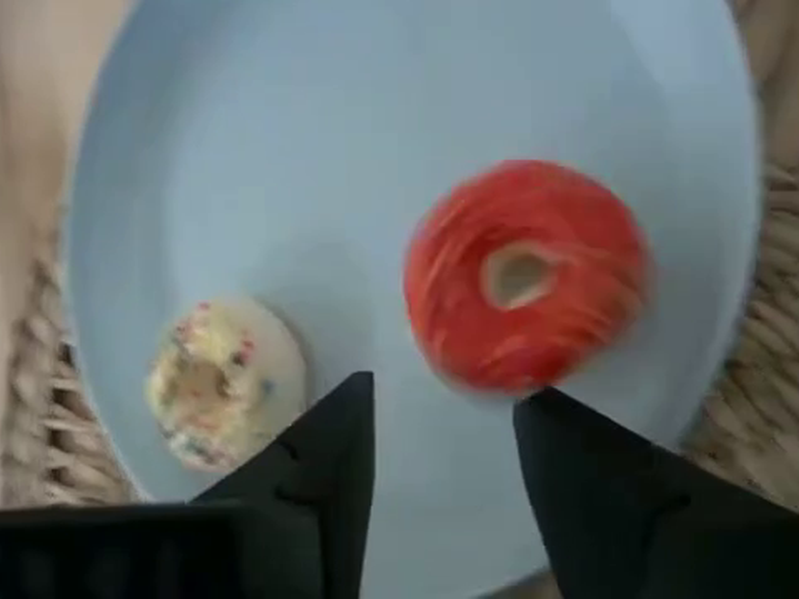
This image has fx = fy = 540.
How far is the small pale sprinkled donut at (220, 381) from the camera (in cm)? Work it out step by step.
True size ≈ 4.8 cm
Edge pixels: (162, 435), (287, 325)
Size in pixels = sqrt((287 - 162)^2 + (435 - 325)^2) = 167 px
Depth = focal length * true size / size in pixels = 540 * 4.8 / 167 = 15.5 cm
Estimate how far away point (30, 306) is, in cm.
21.8
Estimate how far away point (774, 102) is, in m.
0.110
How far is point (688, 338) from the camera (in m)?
0.109
